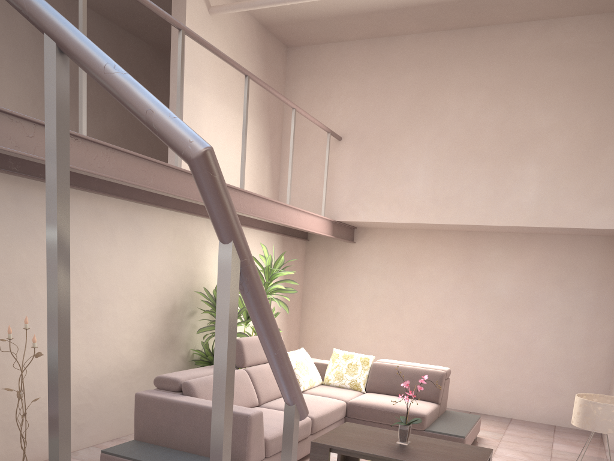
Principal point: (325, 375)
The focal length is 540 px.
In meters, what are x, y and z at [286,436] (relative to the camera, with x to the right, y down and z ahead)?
(-0.10, 0.15, 1.37)

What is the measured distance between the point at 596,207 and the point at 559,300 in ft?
3.91

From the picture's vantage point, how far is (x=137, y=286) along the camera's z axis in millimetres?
4765

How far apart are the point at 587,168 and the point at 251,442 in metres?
4.44

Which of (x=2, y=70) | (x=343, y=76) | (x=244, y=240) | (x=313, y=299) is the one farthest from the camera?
(x=313, y=299)

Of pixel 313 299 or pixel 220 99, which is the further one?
pixel 313 299

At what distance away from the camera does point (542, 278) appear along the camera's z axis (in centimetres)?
642

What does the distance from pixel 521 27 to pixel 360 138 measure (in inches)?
77.5

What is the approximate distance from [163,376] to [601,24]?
533 centimetres

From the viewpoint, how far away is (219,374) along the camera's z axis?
1057 mm

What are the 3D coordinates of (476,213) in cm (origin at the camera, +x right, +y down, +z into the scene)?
(167, -178, 599)

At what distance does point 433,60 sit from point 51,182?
19.9 ft

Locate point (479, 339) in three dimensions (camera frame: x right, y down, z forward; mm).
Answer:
(1928, -456, 6807)

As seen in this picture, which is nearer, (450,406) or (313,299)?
(450,406)

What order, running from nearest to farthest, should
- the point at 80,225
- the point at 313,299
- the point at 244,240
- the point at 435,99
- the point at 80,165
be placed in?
the point at 244,240, the point at 80,165, the point at 80,225, the point at 435,99, the point at 313,299

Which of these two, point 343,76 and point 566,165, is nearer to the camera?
point 566,165

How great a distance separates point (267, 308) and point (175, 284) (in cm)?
435

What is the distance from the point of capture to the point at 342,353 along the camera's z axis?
234 inches

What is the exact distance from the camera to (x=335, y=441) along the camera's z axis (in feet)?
13.1

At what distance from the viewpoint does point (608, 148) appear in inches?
213

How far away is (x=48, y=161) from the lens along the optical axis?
1.03 metres

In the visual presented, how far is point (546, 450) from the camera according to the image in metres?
5.46

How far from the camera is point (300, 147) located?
6.73m
